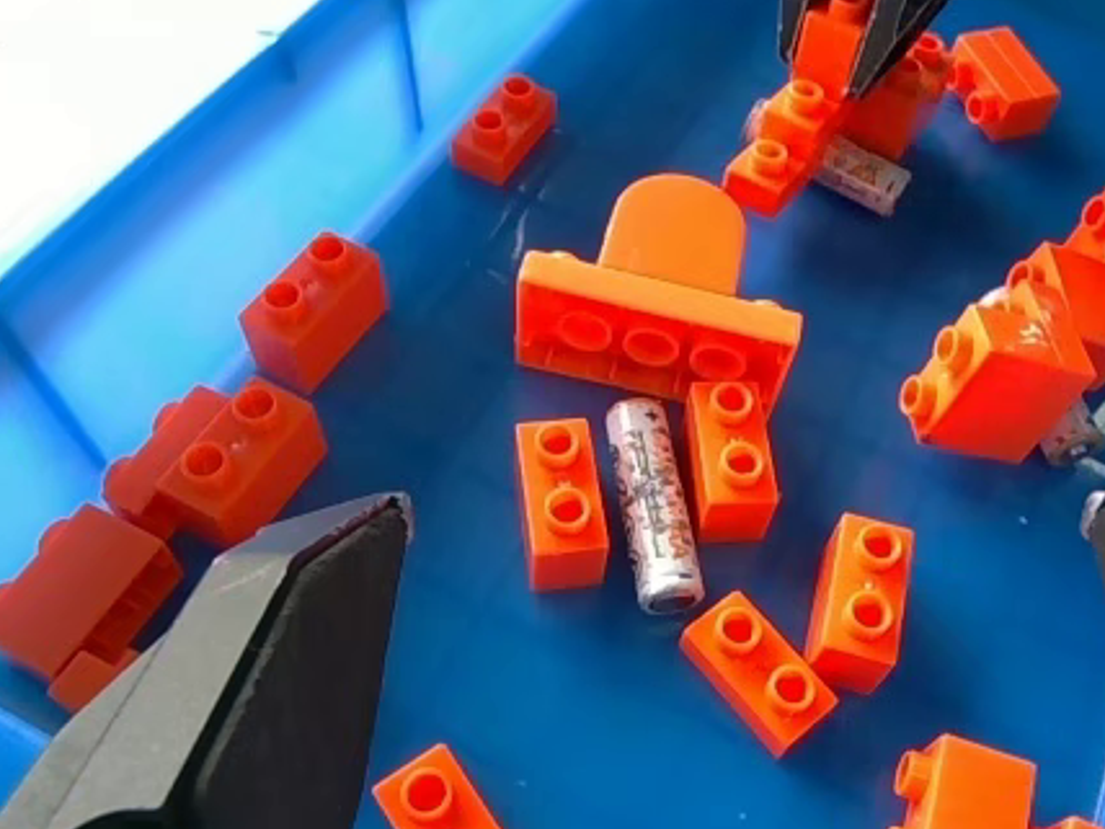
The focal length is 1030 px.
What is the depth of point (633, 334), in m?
0.215
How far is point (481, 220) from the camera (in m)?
0.250
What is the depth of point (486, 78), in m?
0.268
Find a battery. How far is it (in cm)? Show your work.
Pixel: (636, 424)
Opposite edges: (633, 398), (674, 611)
Span in pixels = √((674 - 633)² + (611 - 398)²) = 217 px
Actual span ≈ 4.5 cm
Distance from the camera = focal length · actual span / span in pixels = 1030 · 4.5 / 217 = 21.4 cm
